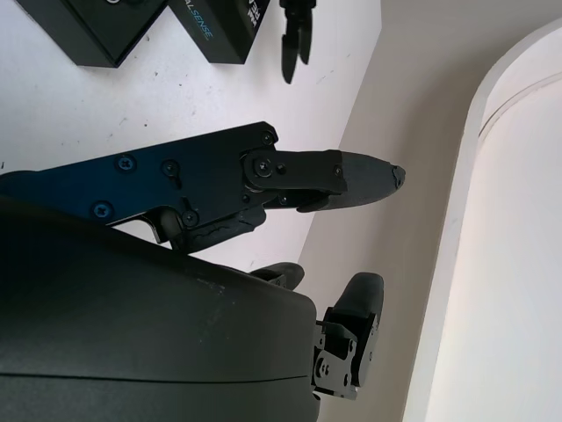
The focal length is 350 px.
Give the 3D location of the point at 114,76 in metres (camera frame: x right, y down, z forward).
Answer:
(-0.125, -0.097, 0.245)

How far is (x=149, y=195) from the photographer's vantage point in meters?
0.08

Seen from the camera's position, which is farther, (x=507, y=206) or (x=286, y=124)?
(x=507, y=206)

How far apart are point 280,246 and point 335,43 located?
33.0cm

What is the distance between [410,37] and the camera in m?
0.69

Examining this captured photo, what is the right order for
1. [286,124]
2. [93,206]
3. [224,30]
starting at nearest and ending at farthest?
1. [93,206]
2. [224,30]
3. [286,124]

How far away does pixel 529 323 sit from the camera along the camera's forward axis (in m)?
0.50

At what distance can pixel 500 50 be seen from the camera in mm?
635

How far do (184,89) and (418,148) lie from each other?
427 millimetres

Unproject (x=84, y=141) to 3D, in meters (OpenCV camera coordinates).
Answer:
(-0.140, -0.049, 0.236)

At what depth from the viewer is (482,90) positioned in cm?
54.0

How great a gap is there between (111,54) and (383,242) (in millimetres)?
455

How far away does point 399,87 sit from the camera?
64.9cm

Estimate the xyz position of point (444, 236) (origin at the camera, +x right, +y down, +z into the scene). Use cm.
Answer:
(21.4, 3.3, 47.2)

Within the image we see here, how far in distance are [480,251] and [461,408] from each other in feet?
0.76

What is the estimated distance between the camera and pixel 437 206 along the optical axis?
1.808ft

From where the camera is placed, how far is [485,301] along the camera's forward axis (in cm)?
51.9

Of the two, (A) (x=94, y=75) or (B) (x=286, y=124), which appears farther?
(B) (x=286, y=124)

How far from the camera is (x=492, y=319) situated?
50.9 cm

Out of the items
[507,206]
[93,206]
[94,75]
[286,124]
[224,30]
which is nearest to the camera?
[93,206]

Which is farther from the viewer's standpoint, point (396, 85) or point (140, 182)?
point (396, 85)

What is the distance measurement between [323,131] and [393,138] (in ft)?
0.44

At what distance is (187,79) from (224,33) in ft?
0.18
